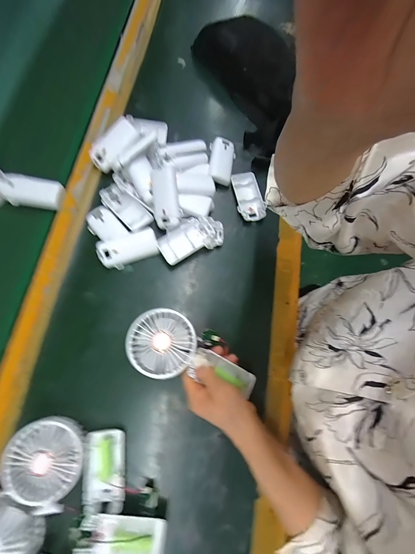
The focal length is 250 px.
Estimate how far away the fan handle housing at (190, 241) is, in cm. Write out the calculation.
Opposite edges: (159, 252), (222, 225)
True size ≈ 11.8 cm
Apparent size = √((222 - 159)² + (252 - 225)²) = 69 px
Distance from the camera = focal length · true size / apparent size = 250 · 11.8 / 69 = 42.8 cm
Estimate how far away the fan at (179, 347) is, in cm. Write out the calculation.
Opposite edges: (124, 348), (255, 376)
True size ≈ 18.3 cm
Apparent size = √((255 - 124)² + (376 - 348)²) = 134 px
Distance from the camera = focal length · true size / apparent size = 250 · 18.3 / 134 = 34.1 cm
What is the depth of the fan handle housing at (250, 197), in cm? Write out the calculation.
Opposite edges: (243, 173), (255, 222)
True size ≈ 9.4 cm
Apparent size = √((255 - 243)² + (222 - 173)²) = 50 px
Distance from the camera = focal length · true size / apparent size = 250 · 9.4 / 50 = 47.0 cm
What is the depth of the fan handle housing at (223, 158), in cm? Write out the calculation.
Opposite edges: (222, 137), (219, 184)
True size ≈ 9.1 cm
Apparent size = √((222 - 219)² + (184 - 137)²) = 47 px
Distance from the camera = focal length · true size / apparent size = 250 · 9.1 / 47 = 48.4 cm
